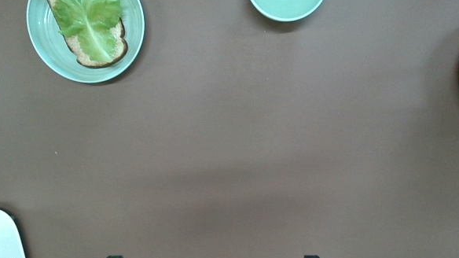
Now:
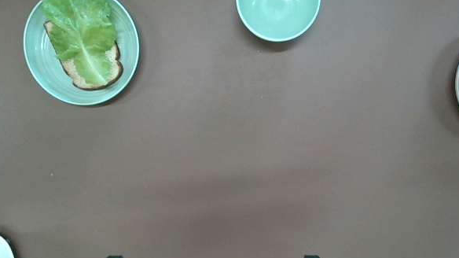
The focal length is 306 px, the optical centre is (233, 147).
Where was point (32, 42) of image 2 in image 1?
[35, 16]
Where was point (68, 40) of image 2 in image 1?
[72, 16]
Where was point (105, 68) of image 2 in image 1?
[110, 46]
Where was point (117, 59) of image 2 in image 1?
[122, 36]
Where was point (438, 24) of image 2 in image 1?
[447, 7]
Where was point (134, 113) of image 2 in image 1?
[139, 92]
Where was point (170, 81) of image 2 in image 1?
[176, 60]
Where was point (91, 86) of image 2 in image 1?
[95, 64]
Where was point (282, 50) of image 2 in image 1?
[289, 31]
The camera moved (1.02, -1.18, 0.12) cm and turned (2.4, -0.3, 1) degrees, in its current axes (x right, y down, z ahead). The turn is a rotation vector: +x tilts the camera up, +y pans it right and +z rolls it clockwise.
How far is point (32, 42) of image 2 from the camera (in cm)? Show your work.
Same point in image 1: (35, 16)
Lens distortion: small
Corrected for the turn = (35, 16) rotated by (-2.4, 0.3, -1) degrees = (38, 35)
Disparity in y = 35 - 42 = -7 px, too small to triangulate
Depth ~ 53.3 cm
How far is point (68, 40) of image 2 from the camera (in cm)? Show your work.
Same point in image 1: (72, 16)
Lens distortion: small
Corrected for the turn = (72, 16) rotated by (-2.4, 0.3, -1) degrees = (75, 34)
Disparity in x = 75 - 68 = 7 px, too small to triangulate
Depth ~ 51.6 cm
